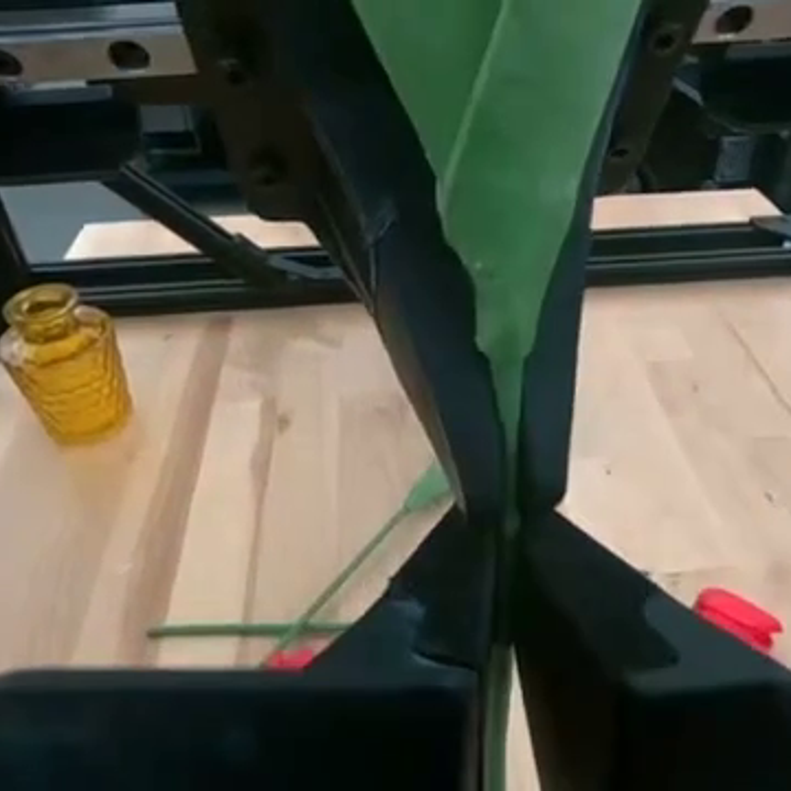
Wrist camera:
Is the breadth of the yellow vase at column 56, row 350 smaller than 0.2m? Reply YES or NO.
Answer: YES
Before I go further, how long is the yellow vase at column 56, row 350?
Answer: 0.112m
Compute the depth of the yellow vase at column 56, row 350 in camera coordinates.
Answer: 0.460m
